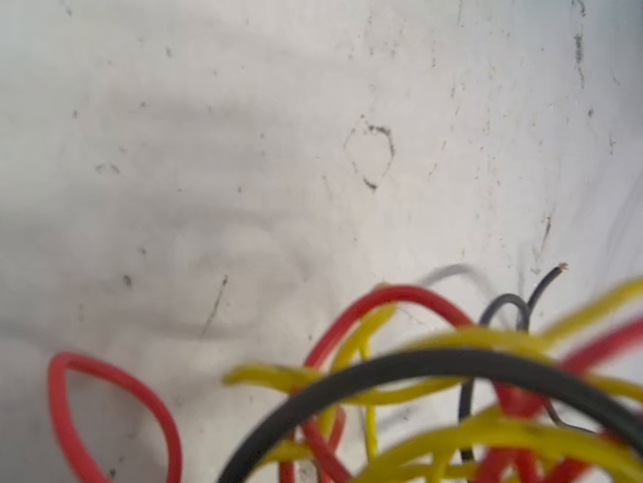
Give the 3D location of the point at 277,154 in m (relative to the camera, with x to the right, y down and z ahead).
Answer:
(-0.012, -0.020, 0.125)

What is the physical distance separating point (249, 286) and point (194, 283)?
1.6cm

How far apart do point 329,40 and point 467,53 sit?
0.275 ft

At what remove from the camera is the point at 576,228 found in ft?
0.994

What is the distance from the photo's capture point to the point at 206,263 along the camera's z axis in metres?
0.106

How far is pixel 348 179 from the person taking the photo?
147 millimetres

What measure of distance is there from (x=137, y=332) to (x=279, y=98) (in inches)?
2.58

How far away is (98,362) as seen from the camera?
0.086 m

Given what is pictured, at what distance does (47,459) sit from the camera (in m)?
0.078

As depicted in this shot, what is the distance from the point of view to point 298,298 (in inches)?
5.08

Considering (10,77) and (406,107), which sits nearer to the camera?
(10,77)

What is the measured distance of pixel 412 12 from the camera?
0.176 meters

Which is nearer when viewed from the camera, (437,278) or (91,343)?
(91,343)

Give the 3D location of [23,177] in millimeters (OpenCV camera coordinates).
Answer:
(-51, -10, 76)

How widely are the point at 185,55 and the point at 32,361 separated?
0.216 feet

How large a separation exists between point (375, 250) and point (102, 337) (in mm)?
90

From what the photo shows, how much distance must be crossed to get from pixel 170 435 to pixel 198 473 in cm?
1.2

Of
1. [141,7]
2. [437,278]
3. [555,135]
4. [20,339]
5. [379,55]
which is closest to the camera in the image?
[20,339]

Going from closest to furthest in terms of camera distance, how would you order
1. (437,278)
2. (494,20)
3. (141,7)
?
(141,7) → (437,278) → (494,20)

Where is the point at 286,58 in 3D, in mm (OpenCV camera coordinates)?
(-10, -43, 128)

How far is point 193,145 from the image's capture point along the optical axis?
10.5 centimetres

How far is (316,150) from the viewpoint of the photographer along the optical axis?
0.136 metres

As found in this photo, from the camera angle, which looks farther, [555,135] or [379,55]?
[555,135]
